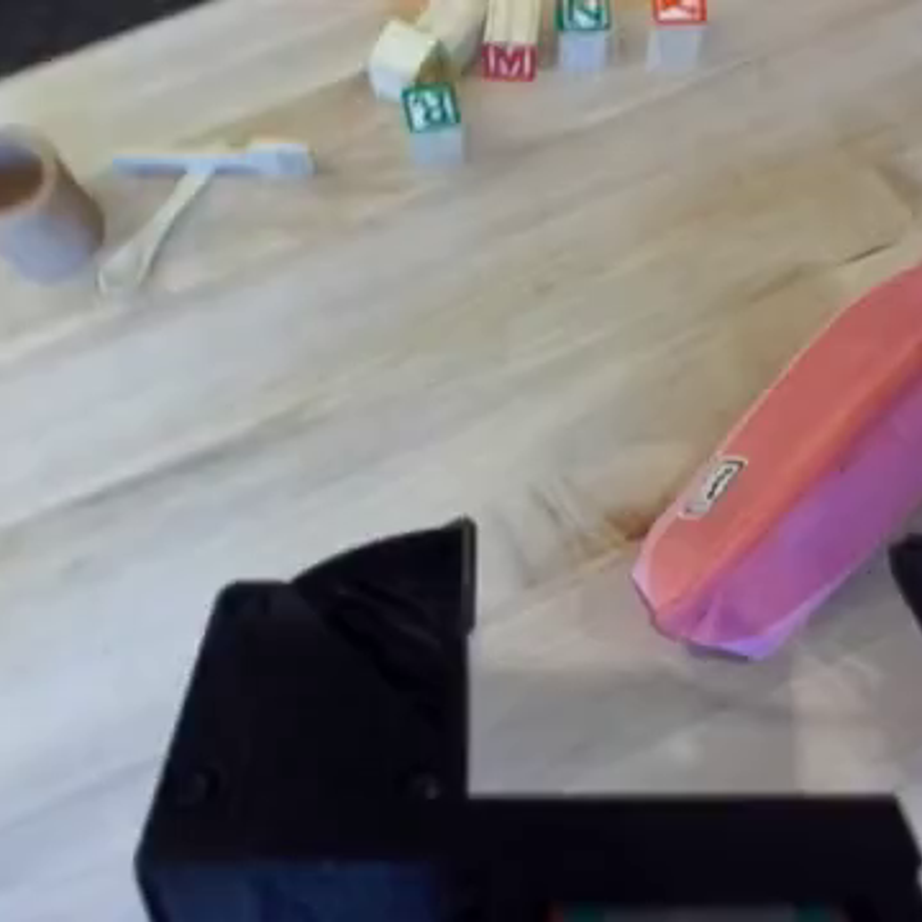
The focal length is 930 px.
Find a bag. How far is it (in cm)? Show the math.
Location: (828, 446)
Edge pixels: (769, 390), (913, 510)
Apparent size = sqrt((913 - 769)^2 + (510 - 390)^2) = 187 px
Physical size: about 8.1 cm
Depth = focal length * physical size / apparent size = 930 * 8.1 / 187 = 40.3 cm
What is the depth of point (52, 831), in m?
0.428
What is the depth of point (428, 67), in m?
0.498
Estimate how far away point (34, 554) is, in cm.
46.0
